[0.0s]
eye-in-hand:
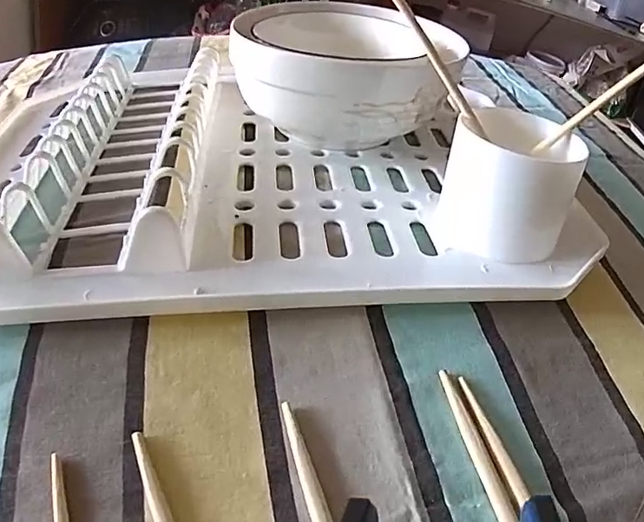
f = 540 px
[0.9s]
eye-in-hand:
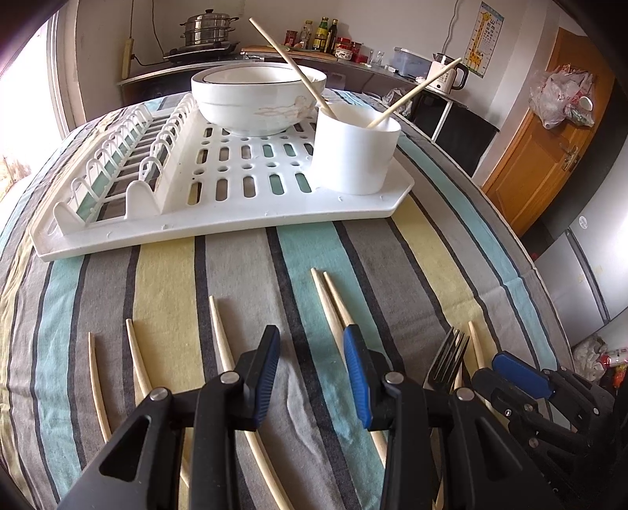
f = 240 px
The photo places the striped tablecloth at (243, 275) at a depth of 146 millimetres.
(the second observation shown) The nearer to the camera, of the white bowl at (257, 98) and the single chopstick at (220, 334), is the single chopstick.
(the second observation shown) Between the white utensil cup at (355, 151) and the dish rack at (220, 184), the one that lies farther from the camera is the dish rack.
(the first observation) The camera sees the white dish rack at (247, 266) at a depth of 244 millimetres.
